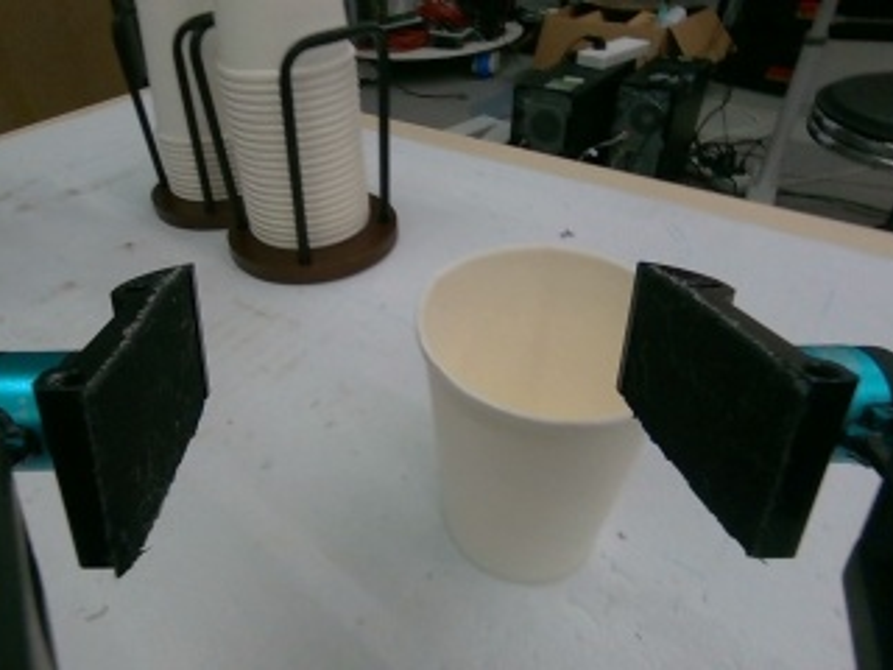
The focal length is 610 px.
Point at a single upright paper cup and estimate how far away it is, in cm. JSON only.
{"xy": [528, 420], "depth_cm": 13.7}
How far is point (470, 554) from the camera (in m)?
0.203
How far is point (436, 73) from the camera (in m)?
2.807
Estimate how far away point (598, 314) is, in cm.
19.2
